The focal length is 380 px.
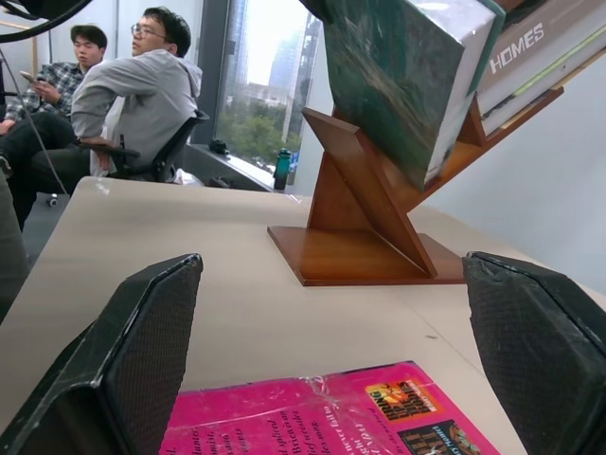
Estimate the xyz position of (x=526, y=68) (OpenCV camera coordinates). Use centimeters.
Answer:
(24.4, -17.1, 40.1)

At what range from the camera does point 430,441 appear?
212mm

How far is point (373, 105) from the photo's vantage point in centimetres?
36.4

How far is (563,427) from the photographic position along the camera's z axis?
62 mm

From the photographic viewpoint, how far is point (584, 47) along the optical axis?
408 millimetres

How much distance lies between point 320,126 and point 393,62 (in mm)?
177

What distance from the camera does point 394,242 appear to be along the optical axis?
0.532 meters

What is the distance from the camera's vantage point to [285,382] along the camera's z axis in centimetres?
24.2

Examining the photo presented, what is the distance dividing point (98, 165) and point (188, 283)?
1376mm

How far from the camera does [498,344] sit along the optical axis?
0.082 m

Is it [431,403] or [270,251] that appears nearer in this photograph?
[431,403]

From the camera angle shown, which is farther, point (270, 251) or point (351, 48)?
point (270, 251)

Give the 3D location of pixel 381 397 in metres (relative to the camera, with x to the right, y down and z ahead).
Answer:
(0.052, 0.109, 0.239)

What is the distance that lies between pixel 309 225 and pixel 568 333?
511 millimetres

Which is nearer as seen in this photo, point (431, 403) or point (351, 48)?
point (431, 403)

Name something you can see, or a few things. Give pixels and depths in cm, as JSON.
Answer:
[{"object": "book", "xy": [408, 76], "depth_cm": 28.1}]

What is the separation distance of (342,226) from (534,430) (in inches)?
20.32

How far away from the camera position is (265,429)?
205mm
